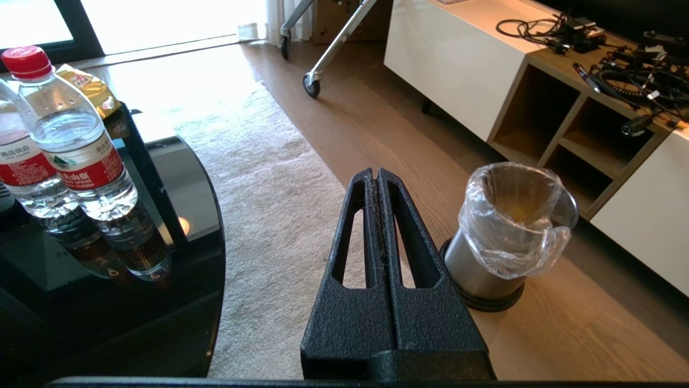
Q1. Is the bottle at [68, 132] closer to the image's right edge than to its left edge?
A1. no

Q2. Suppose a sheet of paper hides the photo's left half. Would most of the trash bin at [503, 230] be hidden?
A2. no

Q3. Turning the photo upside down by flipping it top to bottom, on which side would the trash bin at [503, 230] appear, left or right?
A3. right

